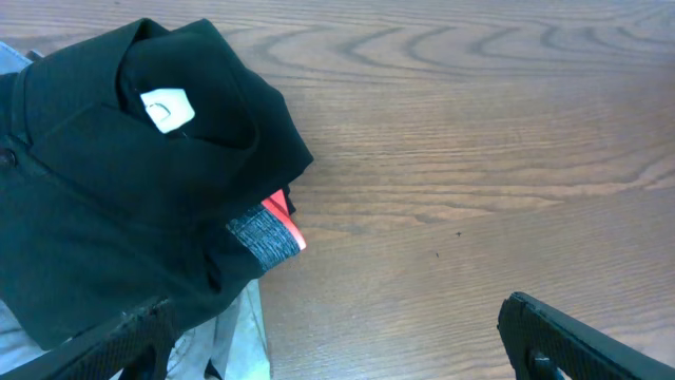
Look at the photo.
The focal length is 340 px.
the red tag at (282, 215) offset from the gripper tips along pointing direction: 186 millimeters.
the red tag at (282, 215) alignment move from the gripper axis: Left by 50 millimeters, down by 78 millimeters.
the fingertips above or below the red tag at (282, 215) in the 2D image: Below.
